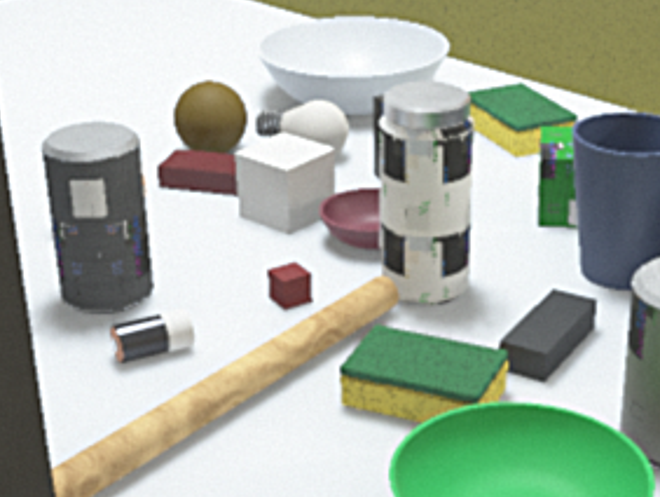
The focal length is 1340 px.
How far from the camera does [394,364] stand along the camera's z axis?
0.822m

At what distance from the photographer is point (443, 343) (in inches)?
33.21

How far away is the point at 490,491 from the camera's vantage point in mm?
743

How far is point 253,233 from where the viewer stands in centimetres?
106.3

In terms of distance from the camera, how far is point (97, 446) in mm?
757

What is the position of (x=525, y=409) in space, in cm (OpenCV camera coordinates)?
(11.3, 9.2, 76.3)

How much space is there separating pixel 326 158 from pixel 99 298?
22.9 cm

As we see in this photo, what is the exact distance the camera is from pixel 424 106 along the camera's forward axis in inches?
34.87

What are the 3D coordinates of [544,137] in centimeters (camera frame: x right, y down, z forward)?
(17.3, -9.0, 107.4)

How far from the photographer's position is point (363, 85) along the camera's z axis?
4.052ft

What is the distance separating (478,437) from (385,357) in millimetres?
94

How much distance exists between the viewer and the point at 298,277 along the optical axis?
0.942 m

